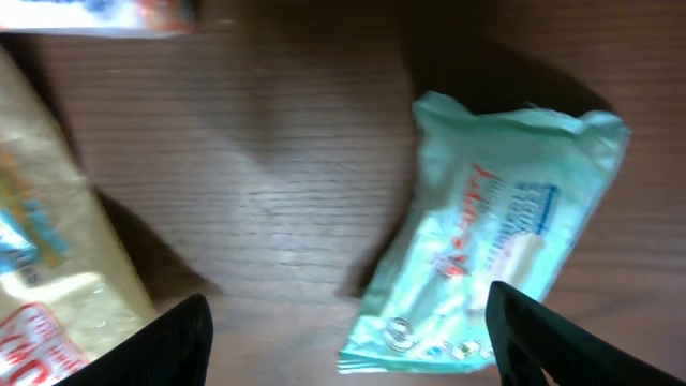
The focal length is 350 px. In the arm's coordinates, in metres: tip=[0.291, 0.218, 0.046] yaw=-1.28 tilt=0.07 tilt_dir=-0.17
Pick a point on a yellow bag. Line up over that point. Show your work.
Yellow bag: at (43, 269)
Going straight down, the gripper lands at: (336, 226)
Gap right in the picture ≈ -0.100 m
Gap up in the picture ≈ 0.000 m
Picture right, in the arm's axes = (cos(yaw), sin(yaw)) = (cos(-1.28), sin(-1.28)) = (0.287, -0.958)
Picture up, in the arm's axes = (-sin(yaw), cos(yaw)) = (0.958, 0.287)
Move = gap right · picture right + gap up · picture up = -0.100 · (0.287, -0.958) + 0.000 · (0.958, 0.287) = (-0.029, 0.096) m
Goal = tip + move = (0.291, 0.218) + (-0.029, 0.096) = (0.262, 0.314) m
Length of the move = √((-0.029)² + 0.096²) = 0.100 m
Lined up already (within 0.02 m)? 0.100 ≥ 0.02, so no
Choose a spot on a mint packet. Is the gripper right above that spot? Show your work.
Mint packet: at (504, 236)
Going straight down, the gripper lands at: (336, 226)
Gap right in the picture ≈ 0.057 m
Gap up in the picture ≈ 0.011 m, after correcting for the viewing angle (in raw pixels, the point is below the landing spot)
Picture right, in the arm's axes = (cos(yaw), sin(yaw)) = (cos(-1.28), sin(-1.28)) = (0.287, -0.958)
Picture up, in the arm's axes = (-sin(yaw), cos(yaw)) = (0.958, 0.287)
Move = gap right · picture right + gap up · picture up = 0.057 · (0.287, -0.958) + 0.011 · (0.958, 0.287) = (0.027, -0.051) m
Goal = tip + move = (0.291, 0.218) + (0.027, -0.051) = (0.318, 0.167) m
Length of the move = √(0.027² + (-0.051)²) = 0.058 m
Lined up (within 0.02 m)? 0.058 ≥ 0.02, so no
